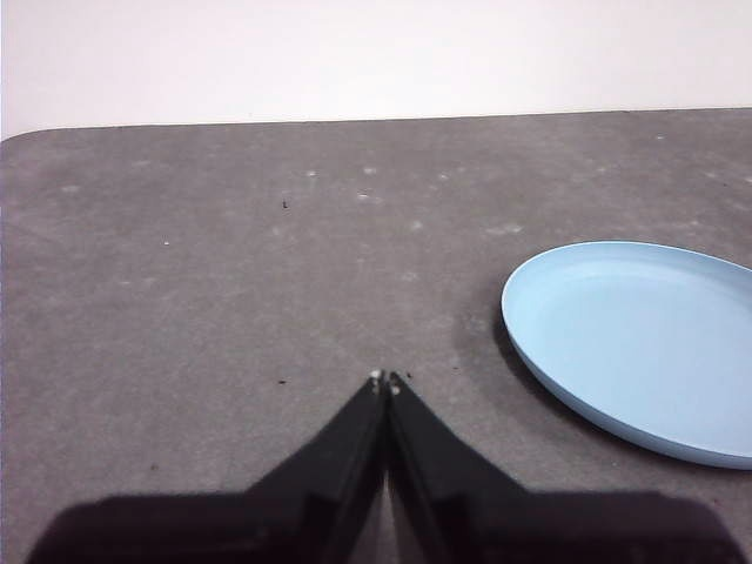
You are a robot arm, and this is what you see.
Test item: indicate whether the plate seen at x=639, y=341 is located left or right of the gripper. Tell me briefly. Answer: Right!
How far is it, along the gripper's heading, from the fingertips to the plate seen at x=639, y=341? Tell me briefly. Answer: Still 7.6 inches.
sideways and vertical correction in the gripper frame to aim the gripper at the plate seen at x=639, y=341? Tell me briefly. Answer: Move the gripper 6.2 inches right and 3.1 inches down.
